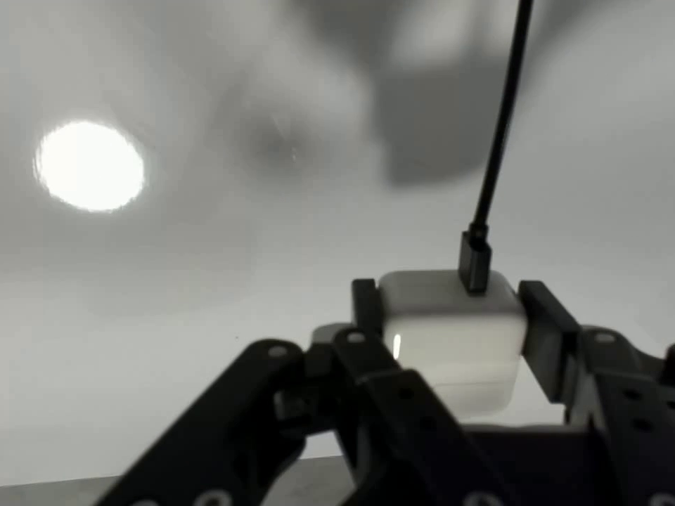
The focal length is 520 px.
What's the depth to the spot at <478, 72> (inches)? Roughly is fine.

8

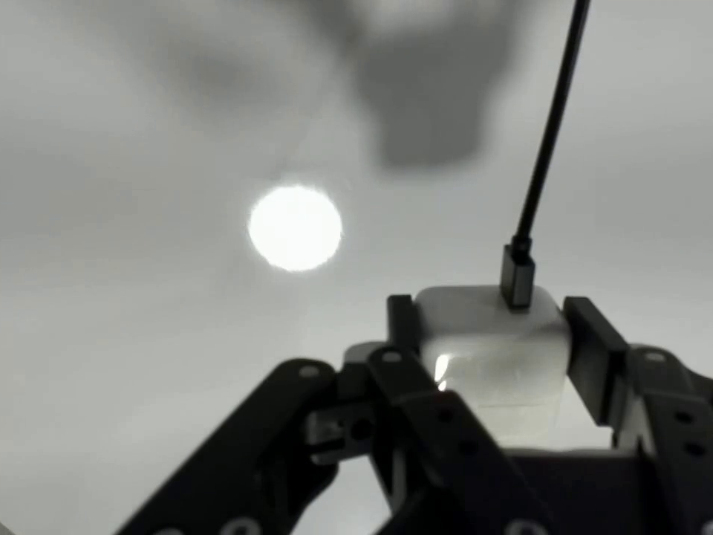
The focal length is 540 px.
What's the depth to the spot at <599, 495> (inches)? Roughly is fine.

3

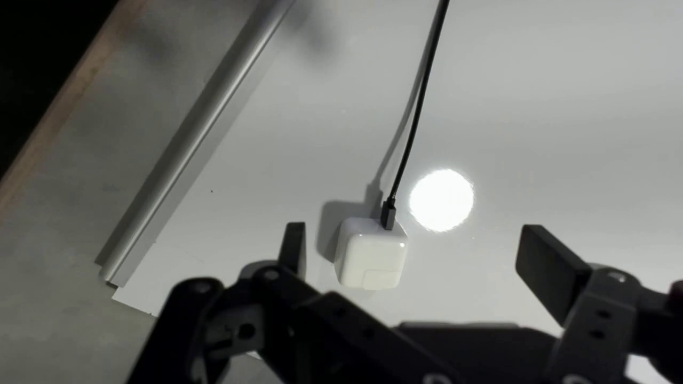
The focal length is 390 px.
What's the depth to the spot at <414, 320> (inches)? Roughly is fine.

13

